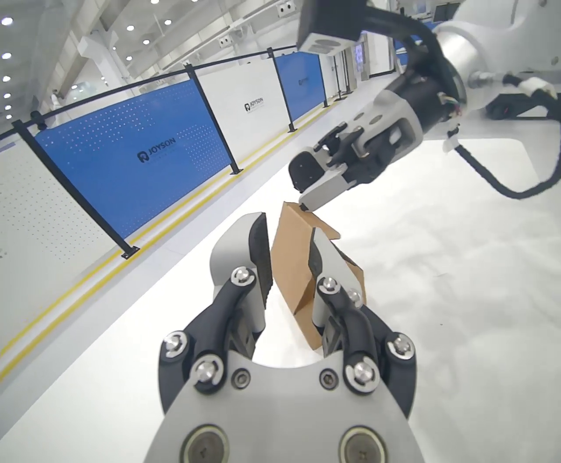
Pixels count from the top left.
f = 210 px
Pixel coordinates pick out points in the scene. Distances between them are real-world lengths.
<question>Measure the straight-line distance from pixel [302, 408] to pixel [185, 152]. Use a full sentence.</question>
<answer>Between pixel [302, 408] and pixel [185, 152], the distance is 240 centimeters.</answer>
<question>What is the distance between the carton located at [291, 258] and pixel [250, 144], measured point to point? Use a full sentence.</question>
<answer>The distance separating the carton located at [291, 258] and pixel [250, 144] is roughly 287 centimeters.</answer>
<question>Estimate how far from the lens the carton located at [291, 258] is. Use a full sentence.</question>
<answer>The carton located at [291, 258] appears at a camera distance of 20 centimeters.</answer>
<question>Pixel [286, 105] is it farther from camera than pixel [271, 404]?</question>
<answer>yes</answer>
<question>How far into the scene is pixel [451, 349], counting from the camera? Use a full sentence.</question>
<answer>Looking through the camera, pixel [451, 349] is about 20 centimeters away.</answer>
